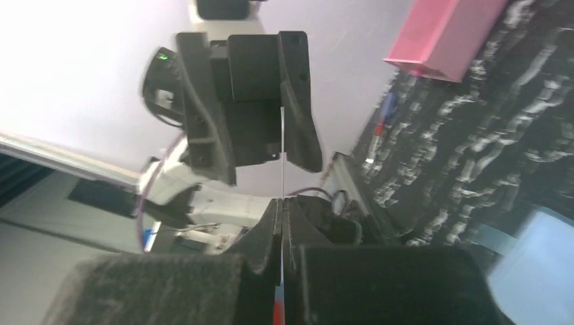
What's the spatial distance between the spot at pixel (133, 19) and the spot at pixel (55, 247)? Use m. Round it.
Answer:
About 2.9 m.
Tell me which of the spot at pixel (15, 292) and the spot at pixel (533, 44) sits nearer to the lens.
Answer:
The spot at pixel (533, 44).
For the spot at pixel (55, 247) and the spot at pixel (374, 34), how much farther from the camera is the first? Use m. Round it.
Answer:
About 2.0 m.
